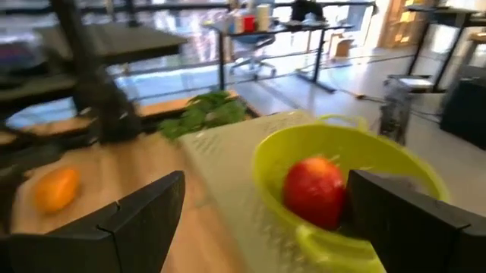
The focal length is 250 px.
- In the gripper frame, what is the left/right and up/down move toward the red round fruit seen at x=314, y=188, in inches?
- right: 1.7 in / down: 2.2 in
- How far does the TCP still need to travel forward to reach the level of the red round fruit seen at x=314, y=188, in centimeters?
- ~7.8 cm
